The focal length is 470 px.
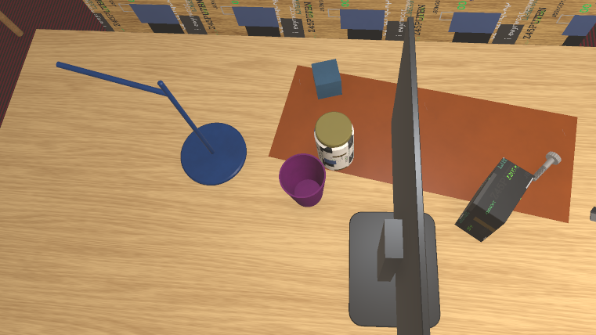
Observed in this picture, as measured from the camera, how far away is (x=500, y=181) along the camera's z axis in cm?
79.5

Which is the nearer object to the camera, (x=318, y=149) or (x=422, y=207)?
(x=422, y=207)

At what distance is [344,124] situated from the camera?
889 millimetres

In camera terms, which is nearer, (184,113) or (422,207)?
(422,207)

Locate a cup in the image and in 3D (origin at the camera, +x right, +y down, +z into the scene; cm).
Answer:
(303, 178), at (1.2, 2.4, 99.7)

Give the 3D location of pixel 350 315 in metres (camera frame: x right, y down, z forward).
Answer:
(0.099, 0.278, 0.892)

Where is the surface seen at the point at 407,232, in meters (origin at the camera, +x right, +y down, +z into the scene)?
(0.143, 0.085, 0.613)

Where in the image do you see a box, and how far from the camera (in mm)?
(495,199), 785 mm

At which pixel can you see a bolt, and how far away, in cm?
(550, 161), 93.7 cm

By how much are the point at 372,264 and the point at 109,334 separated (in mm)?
531

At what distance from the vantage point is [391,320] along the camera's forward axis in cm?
88.1

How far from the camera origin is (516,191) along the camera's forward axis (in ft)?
2.577

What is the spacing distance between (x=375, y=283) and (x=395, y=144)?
28.0 cm

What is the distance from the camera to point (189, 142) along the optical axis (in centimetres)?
105.3

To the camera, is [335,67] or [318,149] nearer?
[318,149]

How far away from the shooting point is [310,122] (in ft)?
3.447

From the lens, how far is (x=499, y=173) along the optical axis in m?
0.799

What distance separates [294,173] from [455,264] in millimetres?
361

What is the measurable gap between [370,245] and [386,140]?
0.232 meters

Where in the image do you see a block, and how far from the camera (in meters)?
[326, 78], 1.014 meters

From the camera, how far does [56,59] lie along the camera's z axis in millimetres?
1191
